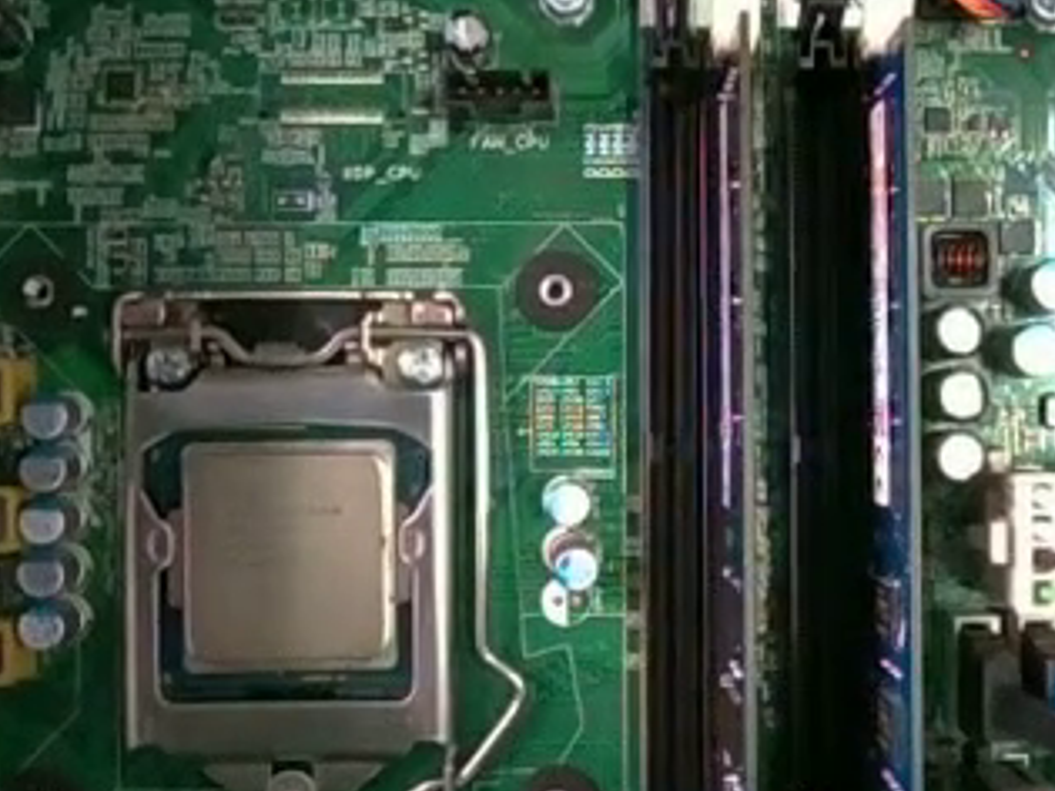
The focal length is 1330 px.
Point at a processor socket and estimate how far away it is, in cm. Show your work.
Location: (286, 558)
Endpoints: (284, 440), (284, 672)
Size in pixels = 672 - 440 = 232 px
Real size ≈ 3.3 cm
Depth = focal length · real size / size in pixels = 1330 · 3.3 / 232 = 18.9 cm
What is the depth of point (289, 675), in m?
0.19
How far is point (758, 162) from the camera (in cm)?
19.2
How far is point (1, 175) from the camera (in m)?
0.19
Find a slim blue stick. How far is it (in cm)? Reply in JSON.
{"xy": [889, 457], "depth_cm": 17.7}
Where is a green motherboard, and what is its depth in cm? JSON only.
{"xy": [115, 88], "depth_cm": 19.3}
